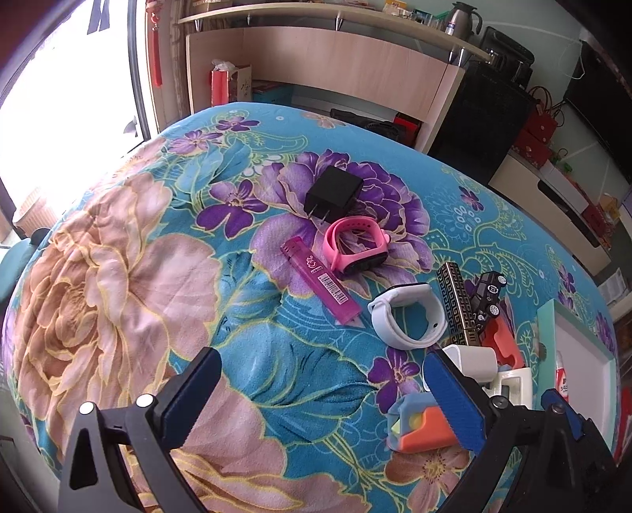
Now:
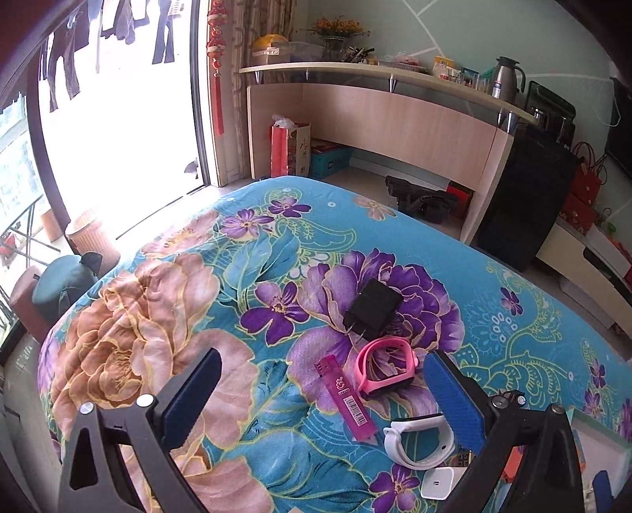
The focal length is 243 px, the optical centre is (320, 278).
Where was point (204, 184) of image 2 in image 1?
[144, 139]
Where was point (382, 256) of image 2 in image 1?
[336, 155]
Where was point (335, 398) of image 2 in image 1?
[308, 278]
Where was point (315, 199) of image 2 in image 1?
[262, 115]
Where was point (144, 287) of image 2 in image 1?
[94, 216]
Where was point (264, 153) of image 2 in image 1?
[204, 98]
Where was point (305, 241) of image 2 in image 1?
[257, 147]
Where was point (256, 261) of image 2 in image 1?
[207, 168]
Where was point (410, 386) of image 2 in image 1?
[385, 265]
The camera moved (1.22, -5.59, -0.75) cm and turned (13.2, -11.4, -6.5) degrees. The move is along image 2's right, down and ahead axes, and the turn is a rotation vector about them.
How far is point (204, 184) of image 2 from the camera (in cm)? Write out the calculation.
Same point in image 1: (144, 139)
Lens distortion: too large to triangulate
Depth ≈ 140.0 cm
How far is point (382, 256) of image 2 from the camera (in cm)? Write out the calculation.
Same point in image 1: (336, 155)
Lens distortion: too large to triangulate
Depth ≈ 31.2 cm
